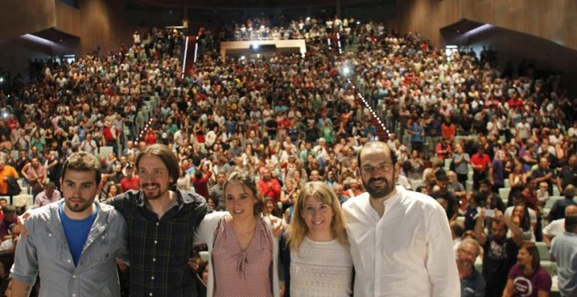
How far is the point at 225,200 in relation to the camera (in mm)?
2863

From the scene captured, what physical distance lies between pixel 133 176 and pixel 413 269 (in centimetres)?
637

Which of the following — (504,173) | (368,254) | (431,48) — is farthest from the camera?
(431,48)

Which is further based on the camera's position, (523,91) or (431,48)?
(431,48)

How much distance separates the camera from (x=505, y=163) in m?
9.52

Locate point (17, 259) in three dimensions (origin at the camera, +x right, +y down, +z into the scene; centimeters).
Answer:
(-133, 54, 276)

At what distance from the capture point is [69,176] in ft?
8.94

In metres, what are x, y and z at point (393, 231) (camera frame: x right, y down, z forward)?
(0.50, 0.40, 2.69)

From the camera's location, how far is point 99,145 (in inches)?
455

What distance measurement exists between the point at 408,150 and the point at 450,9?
1177 centimetres

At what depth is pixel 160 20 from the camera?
30406mm

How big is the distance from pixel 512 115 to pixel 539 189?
4784 mm

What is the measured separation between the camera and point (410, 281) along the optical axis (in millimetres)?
2639

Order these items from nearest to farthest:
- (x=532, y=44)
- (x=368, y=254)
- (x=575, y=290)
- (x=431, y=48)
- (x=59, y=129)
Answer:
(x=368, y=254) → (x=575, y=290) → (x=59, y=129) → (x=532, y=44) → (x=431, y=48)

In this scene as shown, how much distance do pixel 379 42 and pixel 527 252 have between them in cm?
1917

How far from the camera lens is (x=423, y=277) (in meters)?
2.66

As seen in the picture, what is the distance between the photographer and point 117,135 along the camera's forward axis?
12.0 m

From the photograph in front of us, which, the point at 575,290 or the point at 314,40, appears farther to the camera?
the point at 314,40

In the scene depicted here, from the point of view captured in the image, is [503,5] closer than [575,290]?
No

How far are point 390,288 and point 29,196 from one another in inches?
301

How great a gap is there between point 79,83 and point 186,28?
12649 mm

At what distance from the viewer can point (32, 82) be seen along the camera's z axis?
57.9ft

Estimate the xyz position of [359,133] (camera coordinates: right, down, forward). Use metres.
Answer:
(1.57, -0.34, 12.43)
